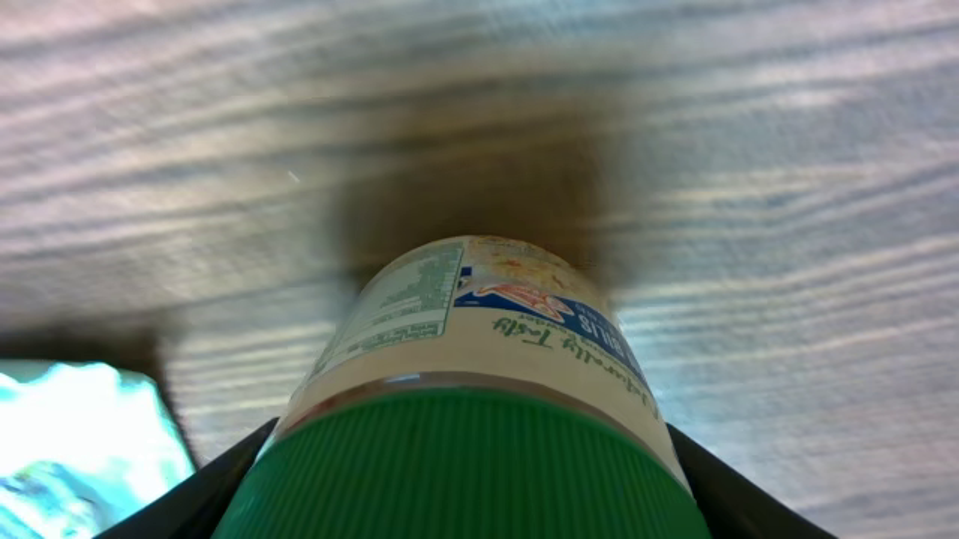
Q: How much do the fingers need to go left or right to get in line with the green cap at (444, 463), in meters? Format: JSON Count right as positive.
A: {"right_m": -0.003}
